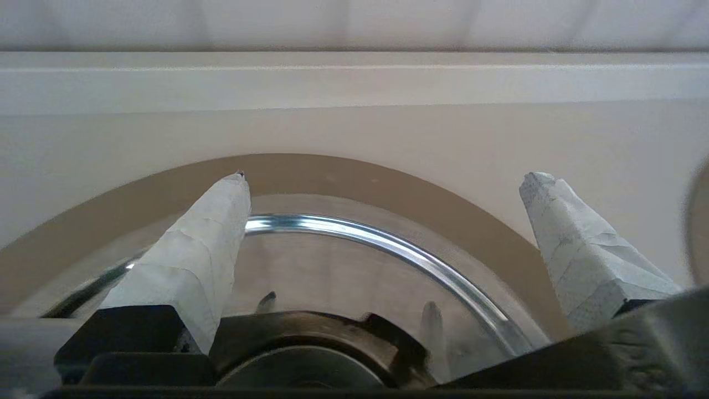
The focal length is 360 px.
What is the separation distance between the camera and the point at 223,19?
0.209 metres

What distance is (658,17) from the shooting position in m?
0.256

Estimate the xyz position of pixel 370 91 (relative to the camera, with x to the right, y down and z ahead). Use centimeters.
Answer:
(1.0, -7.4, 23.6)

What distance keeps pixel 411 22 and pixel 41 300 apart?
0.242 metres

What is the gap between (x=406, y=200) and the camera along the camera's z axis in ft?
0.641

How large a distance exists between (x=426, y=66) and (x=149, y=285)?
0.207 meters

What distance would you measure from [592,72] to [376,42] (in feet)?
0.515

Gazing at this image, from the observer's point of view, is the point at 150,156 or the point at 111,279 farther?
the point at 150,156

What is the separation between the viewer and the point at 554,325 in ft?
0.541

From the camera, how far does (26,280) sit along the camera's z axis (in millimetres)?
151

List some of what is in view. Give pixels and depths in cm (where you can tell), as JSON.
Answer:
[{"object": "grey lid", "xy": [333, 271], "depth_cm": 17.1}, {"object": "ring", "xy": [325, 225]}]

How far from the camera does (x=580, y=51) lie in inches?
10.57

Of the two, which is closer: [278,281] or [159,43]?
[278,281]

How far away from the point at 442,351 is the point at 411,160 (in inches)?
4.29

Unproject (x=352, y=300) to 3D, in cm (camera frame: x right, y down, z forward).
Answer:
(-0.1, 4.4, 16.4)

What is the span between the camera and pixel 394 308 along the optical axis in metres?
0.166

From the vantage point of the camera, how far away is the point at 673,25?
0.262 m
